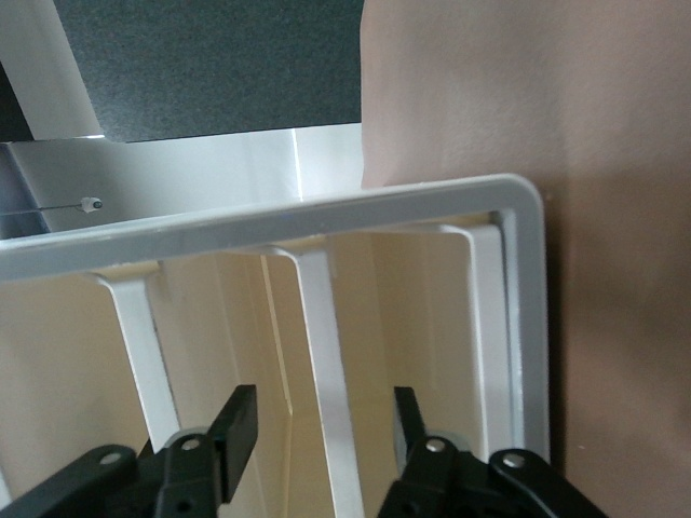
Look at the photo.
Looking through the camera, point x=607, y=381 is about 142 mm away.
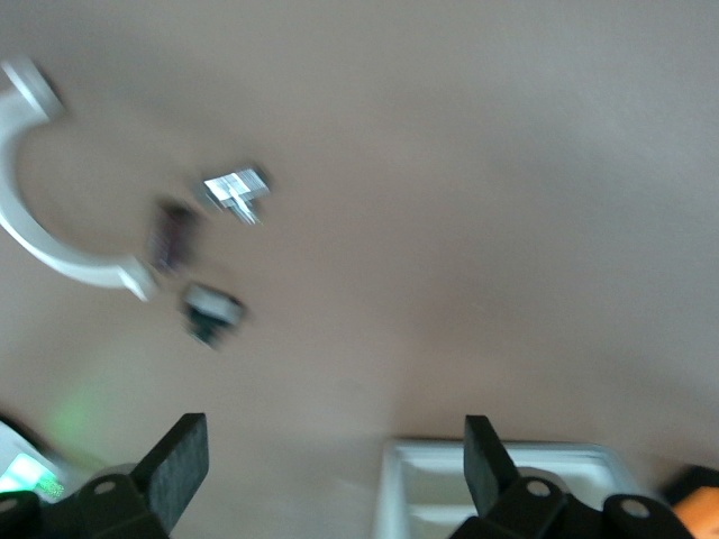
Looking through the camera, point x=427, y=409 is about 531 mm away.
